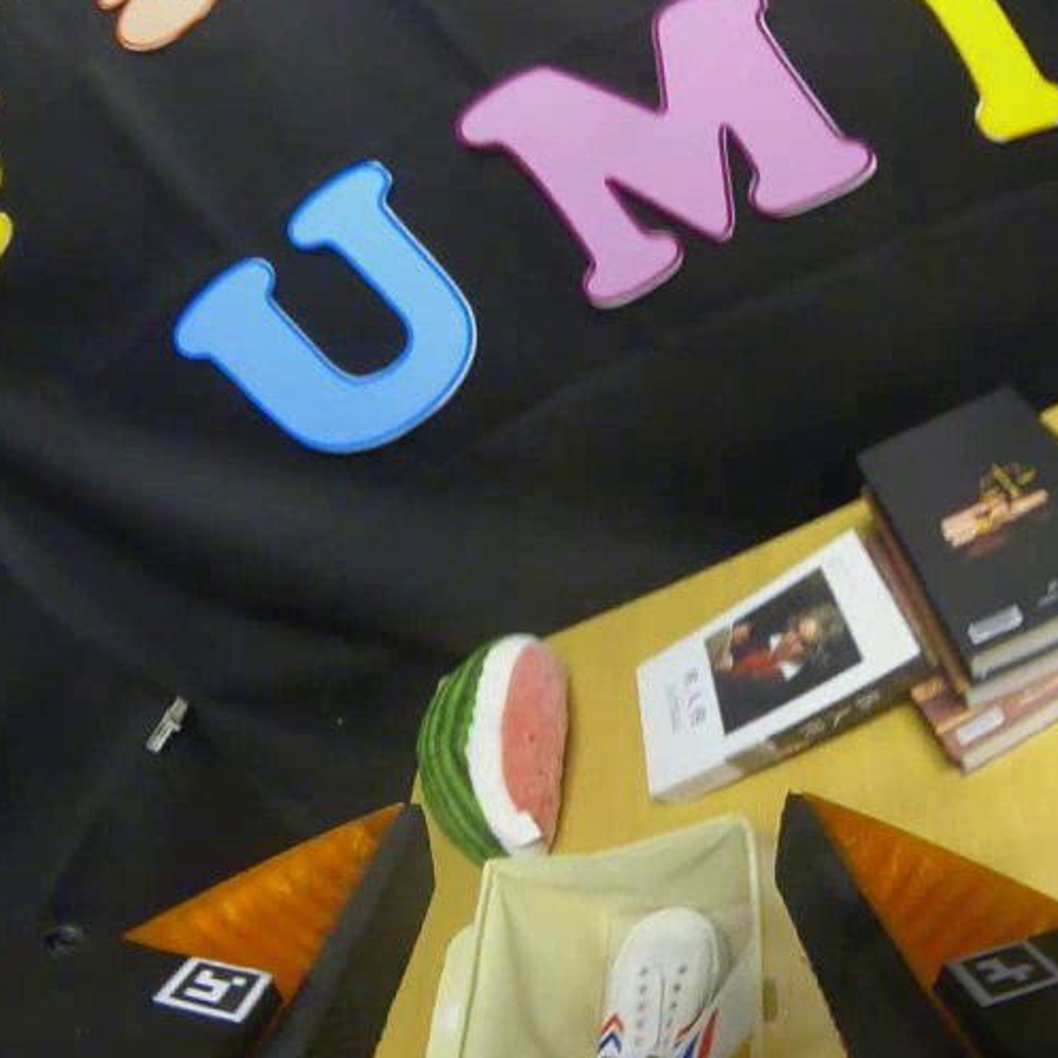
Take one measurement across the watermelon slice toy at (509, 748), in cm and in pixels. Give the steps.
Actual size: about 14.7 cm
Edges: (417, 744), (566, 751)
Apparent size = sqrt((566 - 417)^2 + (751 - 744)^2) = 149 px
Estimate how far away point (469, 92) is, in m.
0.589
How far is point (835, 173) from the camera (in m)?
0.646
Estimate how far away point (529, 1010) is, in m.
0.375
